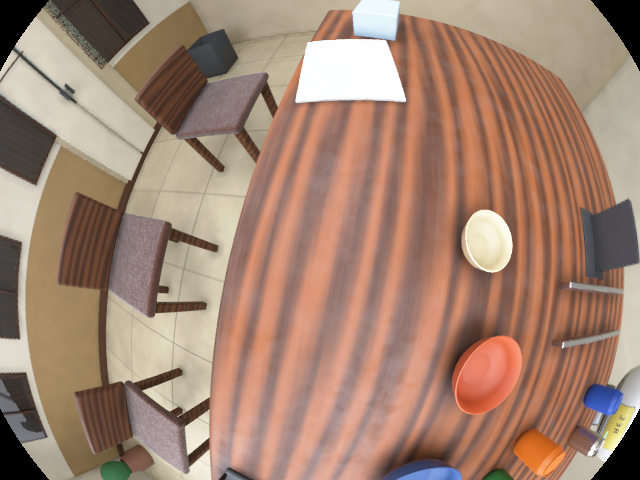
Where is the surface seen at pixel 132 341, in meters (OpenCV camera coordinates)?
(-1.458, 0.789, 1.118)

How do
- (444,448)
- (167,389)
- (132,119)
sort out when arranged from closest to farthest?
(444,448) < (167,389) < (132,119)

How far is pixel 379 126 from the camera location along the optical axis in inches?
12.24

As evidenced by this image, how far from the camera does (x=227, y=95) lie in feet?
2.794

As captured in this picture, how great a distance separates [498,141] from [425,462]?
1.756ft

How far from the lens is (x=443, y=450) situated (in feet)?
0.600

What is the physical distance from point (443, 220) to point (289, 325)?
0.818 ft

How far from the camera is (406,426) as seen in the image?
0.208 m

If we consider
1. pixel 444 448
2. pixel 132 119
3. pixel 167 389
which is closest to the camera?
pixel 444 448

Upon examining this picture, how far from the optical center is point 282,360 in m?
0.254

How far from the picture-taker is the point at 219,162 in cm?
121.1

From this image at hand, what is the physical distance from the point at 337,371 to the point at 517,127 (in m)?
0.563

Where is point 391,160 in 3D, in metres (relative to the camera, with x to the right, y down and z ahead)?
(0.105, -0.117, 0.295)

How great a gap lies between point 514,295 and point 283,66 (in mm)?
2134

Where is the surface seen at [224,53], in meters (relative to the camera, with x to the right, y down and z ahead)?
(-0.935, -1.827, 1.434)

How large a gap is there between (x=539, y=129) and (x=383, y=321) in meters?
0.556

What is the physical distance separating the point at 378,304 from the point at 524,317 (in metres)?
0.246

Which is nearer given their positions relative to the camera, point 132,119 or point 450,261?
point 450,261

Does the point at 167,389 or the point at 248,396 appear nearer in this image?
the point at 248,396

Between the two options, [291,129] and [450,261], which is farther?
[291,129]

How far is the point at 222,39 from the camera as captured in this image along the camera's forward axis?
131.3 cm

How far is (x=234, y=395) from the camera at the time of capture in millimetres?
249

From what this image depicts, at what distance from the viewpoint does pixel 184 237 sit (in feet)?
2.856
